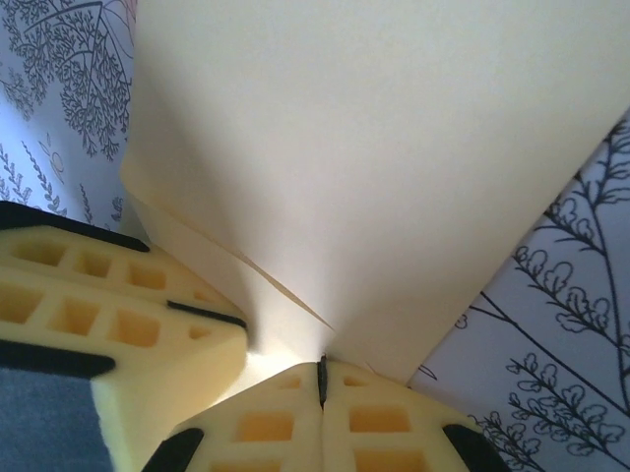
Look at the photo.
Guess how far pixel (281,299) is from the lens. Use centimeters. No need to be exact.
About 9cm

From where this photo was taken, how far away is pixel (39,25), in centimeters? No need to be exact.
About 12cm

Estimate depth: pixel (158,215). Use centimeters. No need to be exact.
About 11cm

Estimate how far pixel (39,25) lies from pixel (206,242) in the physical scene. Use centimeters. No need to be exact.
About 9cm

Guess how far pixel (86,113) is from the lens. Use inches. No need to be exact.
About 5in

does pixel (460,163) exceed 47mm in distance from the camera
Yes

